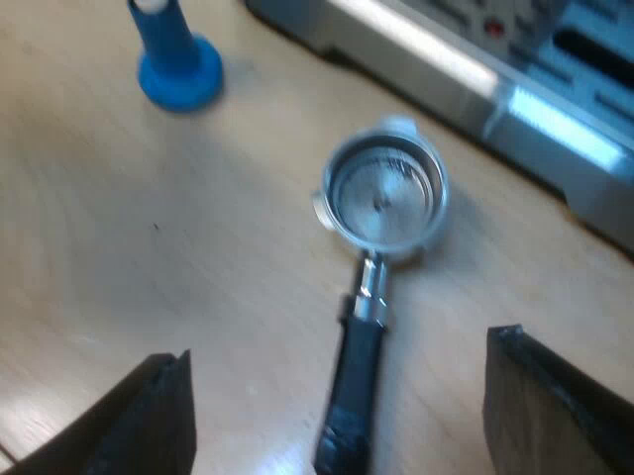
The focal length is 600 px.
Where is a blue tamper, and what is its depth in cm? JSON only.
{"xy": [176, 59], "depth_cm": 34.5}
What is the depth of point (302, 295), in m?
0.334
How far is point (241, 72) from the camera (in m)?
0.382
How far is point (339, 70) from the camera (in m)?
0.381
